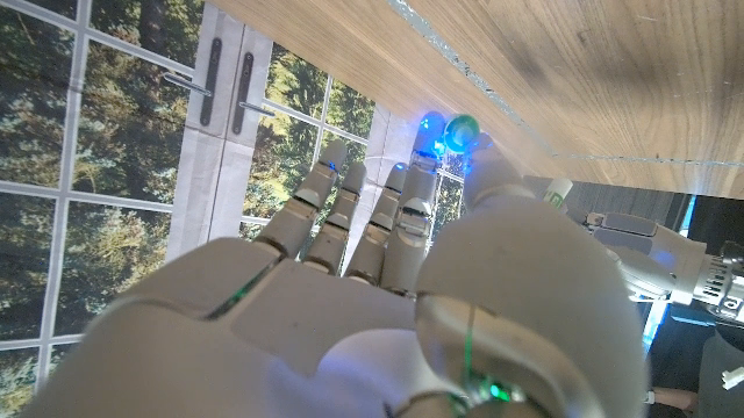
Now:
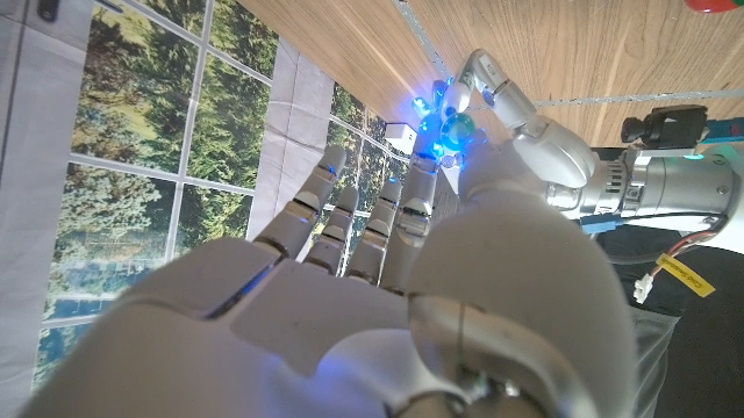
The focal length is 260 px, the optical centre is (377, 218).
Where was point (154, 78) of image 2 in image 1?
[289, 156]
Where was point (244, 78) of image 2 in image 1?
[348, 143]
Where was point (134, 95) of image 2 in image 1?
[277, 171]
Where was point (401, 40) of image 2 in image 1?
[486, 110]
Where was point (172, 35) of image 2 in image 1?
[302, 123]
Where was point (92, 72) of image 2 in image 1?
[256, 160]
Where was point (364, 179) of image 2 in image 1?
[441, 212]
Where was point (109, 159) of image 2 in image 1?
[261, 217]
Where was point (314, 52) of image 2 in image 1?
[404, 112]
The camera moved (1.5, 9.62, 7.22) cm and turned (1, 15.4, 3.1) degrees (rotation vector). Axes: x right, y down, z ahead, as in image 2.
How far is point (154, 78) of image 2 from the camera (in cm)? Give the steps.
In image 1: (289, 156)
Lens distortion: small, but non-square pixels can throw off triangulation
Estimated depth ~ 37.4 cm
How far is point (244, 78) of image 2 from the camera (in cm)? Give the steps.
In image 1: (348, 143)
Lens distortion: small, but non-square pixels can throw off triangulation
Estimated depth ~ 46.7 cm
